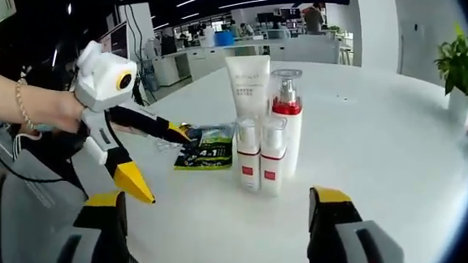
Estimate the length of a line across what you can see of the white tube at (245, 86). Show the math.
Actual size: about 4.7 cm
Edge pixels: (231, 86), (266, 86)
Size in the image = 266 - 231 = 35 px
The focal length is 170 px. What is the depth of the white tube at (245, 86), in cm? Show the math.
Depth = focal length * actual size / size in the image = 170 * 4.7 / 35 = 22.8 cm
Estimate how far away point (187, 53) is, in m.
3.04
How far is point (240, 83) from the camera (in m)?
0.22
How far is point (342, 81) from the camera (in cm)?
56.6
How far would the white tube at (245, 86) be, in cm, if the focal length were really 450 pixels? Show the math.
Depth = focal length * actual size / size in the image = 450 * 4.7 / 35 = 60.4 cm
